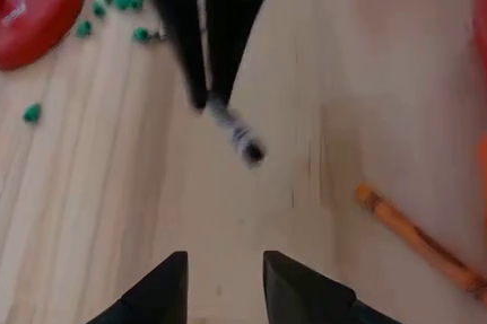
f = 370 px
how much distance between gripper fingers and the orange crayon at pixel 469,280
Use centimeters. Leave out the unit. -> 13.0
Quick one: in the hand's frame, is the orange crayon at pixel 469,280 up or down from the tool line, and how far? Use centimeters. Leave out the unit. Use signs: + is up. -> -3.4
